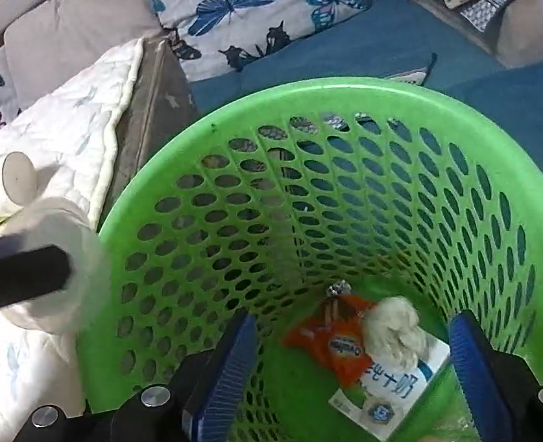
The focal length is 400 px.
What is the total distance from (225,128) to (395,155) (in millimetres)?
121

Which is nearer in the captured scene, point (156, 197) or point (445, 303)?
point (156, 197)

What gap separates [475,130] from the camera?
0.20 m

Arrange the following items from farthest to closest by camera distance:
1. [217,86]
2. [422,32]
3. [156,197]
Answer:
1. [217,86]
2. [422,32]
3. [156,197]

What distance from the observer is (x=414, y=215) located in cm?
30.1

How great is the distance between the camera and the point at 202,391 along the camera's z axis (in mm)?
83

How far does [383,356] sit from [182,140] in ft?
0.80

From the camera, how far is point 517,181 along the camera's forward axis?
6.80 inches

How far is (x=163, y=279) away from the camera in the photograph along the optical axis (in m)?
0.28

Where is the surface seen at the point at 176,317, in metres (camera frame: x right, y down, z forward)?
(-0.072, 0.069, 0.283)

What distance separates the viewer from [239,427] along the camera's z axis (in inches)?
10.61

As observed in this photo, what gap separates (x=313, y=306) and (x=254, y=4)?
2.920ft

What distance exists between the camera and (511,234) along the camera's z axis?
187mm

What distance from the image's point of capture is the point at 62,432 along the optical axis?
6.7 cm

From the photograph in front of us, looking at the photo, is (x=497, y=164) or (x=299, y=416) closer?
(x=497, y=164)

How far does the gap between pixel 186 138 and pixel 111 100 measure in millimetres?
207

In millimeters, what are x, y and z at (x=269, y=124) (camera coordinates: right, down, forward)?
(-3, -68, 278)

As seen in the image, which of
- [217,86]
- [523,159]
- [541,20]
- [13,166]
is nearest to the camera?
[523,159]

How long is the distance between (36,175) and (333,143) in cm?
29.2

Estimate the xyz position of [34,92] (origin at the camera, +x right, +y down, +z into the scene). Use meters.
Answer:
(-0.799, -0.401, 1.100)

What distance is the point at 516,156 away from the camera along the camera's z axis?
176 mm

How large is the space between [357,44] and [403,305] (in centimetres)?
77.3
